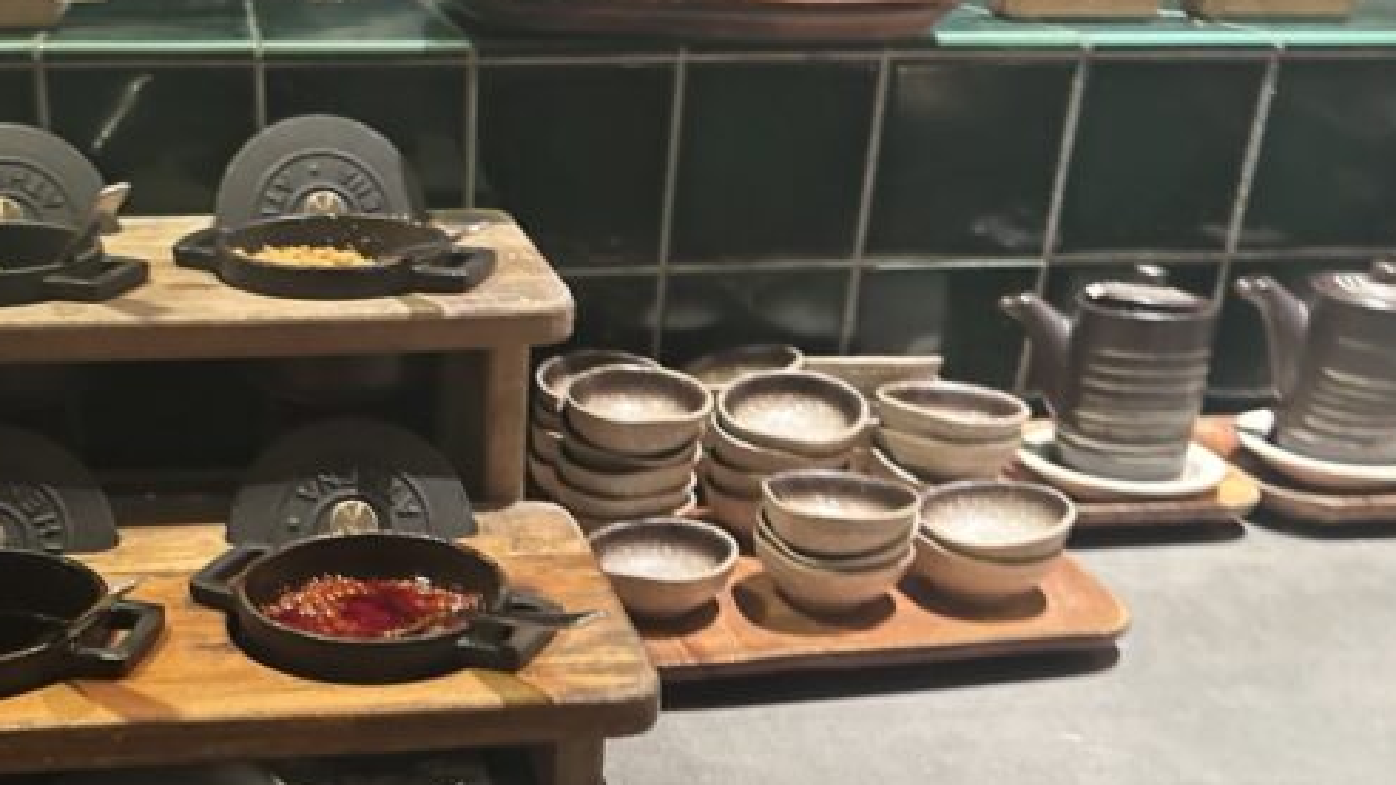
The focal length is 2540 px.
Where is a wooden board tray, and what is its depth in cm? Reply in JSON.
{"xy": [703, 9], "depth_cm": 149.4}
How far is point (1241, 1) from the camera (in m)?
1.616
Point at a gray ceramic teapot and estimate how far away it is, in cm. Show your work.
Location: (1121, 371)
Edges: (1107, 280), (1141, 479)
Apparent span = √((1141 − 1107)² + (479 − 280)²) = 202 px
True span ≈ 12.2 cm
Distance = focal length × true span / apparent span = 2540 × 12.2 / 202 = 153.4 cm
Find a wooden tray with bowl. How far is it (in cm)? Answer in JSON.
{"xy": [1349, 504], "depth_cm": 156.1}
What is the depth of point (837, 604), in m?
1.417
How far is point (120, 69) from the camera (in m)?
1.479
